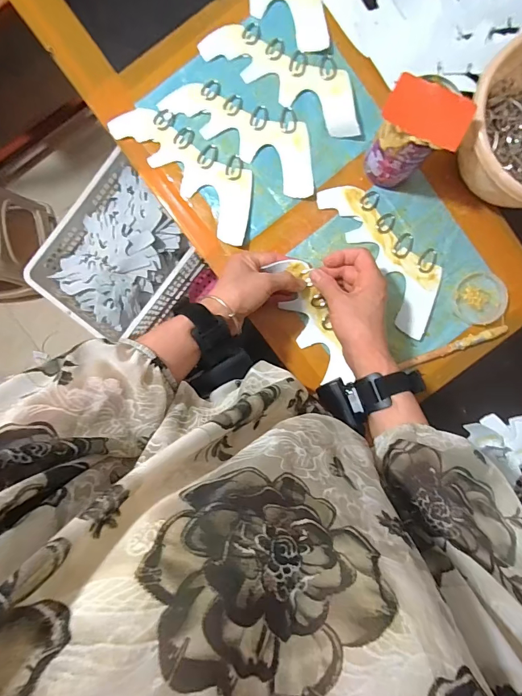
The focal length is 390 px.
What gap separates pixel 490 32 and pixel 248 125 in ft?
1.002

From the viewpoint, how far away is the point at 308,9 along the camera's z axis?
0.480 m

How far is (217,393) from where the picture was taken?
39.6 cm

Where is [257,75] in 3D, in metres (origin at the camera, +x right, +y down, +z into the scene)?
(-0.005, -0.337, 0.486)

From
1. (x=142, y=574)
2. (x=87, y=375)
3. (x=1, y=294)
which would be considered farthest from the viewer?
(x=1, y=294)

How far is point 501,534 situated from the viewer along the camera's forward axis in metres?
0.306

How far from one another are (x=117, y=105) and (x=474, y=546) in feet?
1.975

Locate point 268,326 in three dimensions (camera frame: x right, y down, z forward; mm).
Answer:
(9, -28, 503)

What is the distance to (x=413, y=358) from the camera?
49.9 cm

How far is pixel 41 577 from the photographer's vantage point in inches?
5.35

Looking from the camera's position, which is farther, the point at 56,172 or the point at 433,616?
the point at 56,172

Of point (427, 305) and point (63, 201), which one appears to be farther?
point (63, 201)

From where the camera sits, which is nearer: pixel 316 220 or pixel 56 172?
pixel 316 220

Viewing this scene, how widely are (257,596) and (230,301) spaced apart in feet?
0.903

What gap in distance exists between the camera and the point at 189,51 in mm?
484

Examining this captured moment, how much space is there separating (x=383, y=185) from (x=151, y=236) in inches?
26.89

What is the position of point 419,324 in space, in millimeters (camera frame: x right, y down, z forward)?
(202, -29, 496)

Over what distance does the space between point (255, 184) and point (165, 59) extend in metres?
0.189

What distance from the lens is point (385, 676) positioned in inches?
6.17

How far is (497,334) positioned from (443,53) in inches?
13.70

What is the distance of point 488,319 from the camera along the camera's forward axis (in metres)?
0.497

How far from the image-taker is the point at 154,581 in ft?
0.490

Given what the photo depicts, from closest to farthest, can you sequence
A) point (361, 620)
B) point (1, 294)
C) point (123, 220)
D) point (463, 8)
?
point (361, 620)
point (463, 8)
point (123, 220)
point (1, 294)
